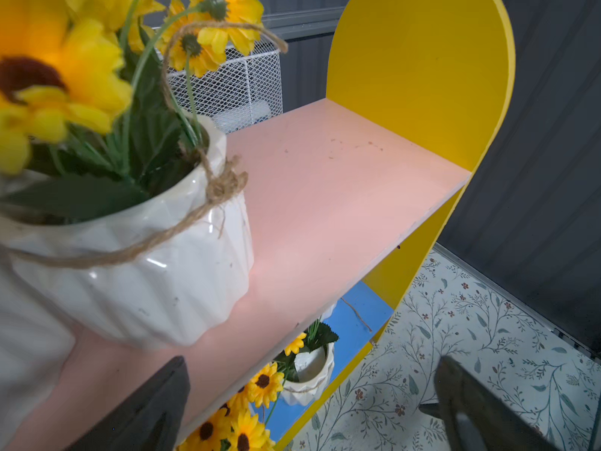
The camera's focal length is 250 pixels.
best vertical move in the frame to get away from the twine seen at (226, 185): down
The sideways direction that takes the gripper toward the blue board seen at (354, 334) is right.
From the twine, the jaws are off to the right as seen in the photo.
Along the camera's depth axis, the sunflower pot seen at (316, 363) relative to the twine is farther.
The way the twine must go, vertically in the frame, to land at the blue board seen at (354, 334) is down.
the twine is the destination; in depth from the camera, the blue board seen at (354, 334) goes closer
